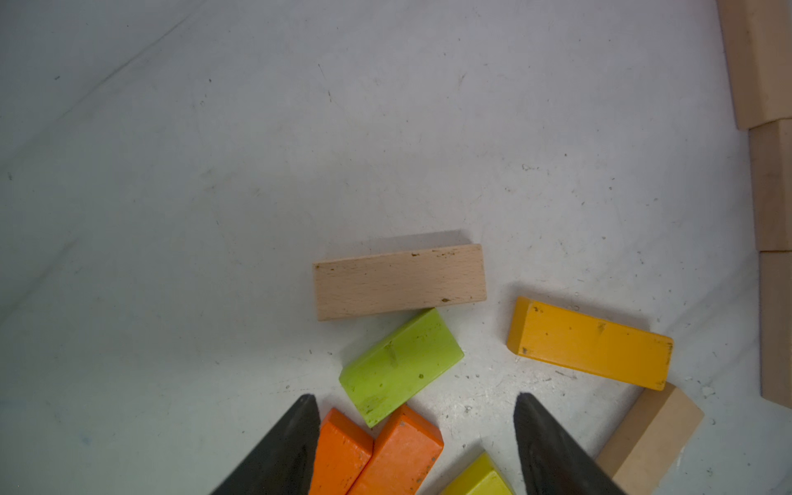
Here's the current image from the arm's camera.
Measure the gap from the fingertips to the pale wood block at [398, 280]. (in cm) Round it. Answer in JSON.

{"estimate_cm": 6}

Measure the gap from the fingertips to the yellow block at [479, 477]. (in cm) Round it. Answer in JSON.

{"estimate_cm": 9}

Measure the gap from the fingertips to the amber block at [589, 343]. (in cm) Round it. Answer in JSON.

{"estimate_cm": 11}

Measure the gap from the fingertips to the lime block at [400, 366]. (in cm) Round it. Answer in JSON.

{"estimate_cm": 5}

